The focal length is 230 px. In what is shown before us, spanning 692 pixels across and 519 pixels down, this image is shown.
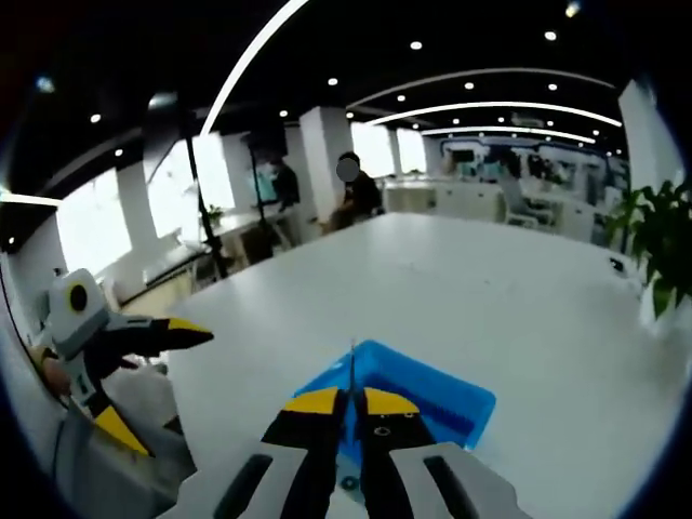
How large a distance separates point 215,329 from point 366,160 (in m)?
5.14

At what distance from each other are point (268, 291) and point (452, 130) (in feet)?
21.12

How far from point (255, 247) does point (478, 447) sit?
9.062 ft

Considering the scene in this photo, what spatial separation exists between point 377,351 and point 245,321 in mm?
311

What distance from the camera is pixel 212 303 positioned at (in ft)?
1.79

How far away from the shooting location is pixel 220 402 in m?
0.26

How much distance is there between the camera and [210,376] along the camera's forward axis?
0.30 metres

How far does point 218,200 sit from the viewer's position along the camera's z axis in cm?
351.7

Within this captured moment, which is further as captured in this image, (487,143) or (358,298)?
(487,143)

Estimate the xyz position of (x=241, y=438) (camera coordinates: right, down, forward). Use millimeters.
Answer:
(-129, 194, 204)

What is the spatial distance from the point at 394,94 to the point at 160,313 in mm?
5171

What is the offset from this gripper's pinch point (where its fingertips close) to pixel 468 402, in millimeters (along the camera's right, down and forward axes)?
(115, 62, 54)

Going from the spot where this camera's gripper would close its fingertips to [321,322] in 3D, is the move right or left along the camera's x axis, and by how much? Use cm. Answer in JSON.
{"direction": "left", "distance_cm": 5.3}

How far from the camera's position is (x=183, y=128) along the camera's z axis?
487 millimetres

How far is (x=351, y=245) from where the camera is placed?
2.581 ft

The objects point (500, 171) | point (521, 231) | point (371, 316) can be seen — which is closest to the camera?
point (371, 316)

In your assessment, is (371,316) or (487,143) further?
(487,143)

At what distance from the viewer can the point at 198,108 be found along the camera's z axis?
7.156ft

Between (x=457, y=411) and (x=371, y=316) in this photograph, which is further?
(x=371, y=316)

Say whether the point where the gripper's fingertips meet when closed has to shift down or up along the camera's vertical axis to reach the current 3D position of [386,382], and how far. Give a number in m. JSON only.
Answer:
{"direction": "down", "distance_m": 0.068}

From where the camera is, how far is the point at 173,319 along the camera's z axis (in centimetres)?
17.5

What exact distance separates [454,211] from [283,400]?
2.67 m

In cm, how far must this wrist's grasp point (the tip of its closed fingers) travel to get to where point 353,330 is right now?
25.5

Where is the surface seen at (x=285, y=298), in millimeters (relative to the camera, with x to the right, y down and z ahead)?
(-144, 49, 512)

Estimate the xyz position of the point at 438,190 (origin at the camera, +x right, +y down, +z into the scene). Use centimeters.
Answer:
(107.7, -104.2, 245.7)

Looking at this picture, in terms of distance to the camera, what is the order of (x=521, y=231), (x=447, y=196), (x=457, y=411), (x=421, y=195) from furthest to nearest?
1. (x=421, y=195)
2. (x=447, y=196)
3. (x=521, y=231)
4. (x=457, y=411)

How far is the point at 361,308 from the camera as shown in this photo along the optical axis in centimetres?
43.2
